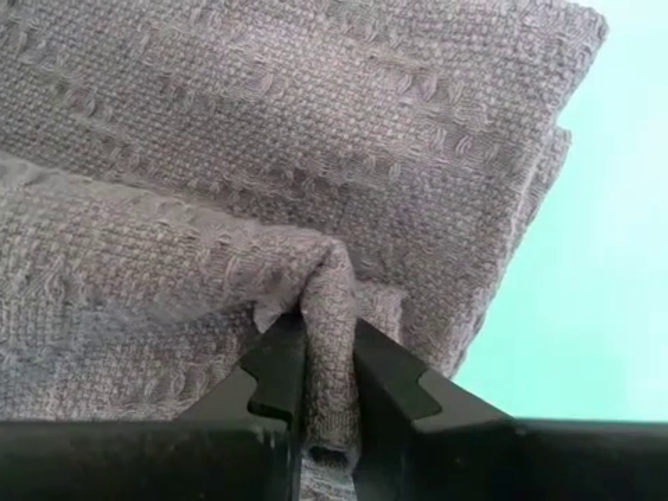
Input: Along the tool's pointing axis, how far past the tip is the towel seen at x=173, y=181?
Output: That'd be 2.2 cm.
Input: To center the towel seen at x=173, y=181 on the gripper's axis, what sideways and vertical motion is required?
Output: You'd move 3.7 cm left and 3.1 cm up.
